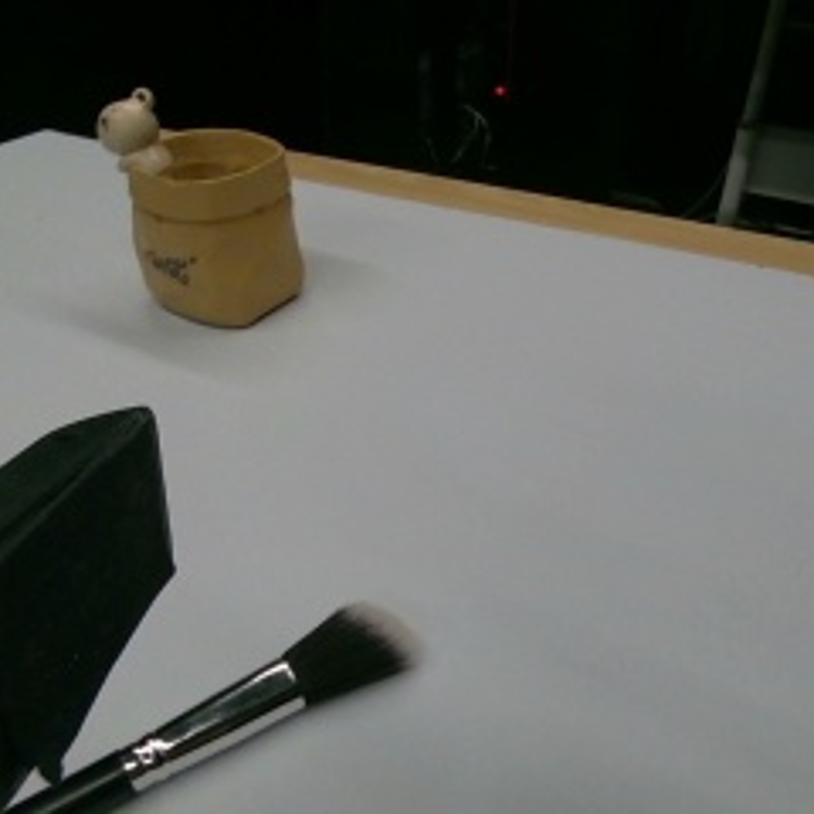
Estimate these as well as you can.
Determine whether the tan cup is narrower than 0.04 metres.
No.
Depth-wise, which is further back, the tan cup or the brush at 357,649? Answer in a sentence.
Of the tan cup and the brush at 357,649, the one with the larger depth is the tan cup.
Let me check the distance from the brush at 357,649 to the tan cup at 215,228. Answer in a sentence.
Measured in 3D, the distance from the brush at 357,649 to the tan cup at 215,228 is 0.211 metres.
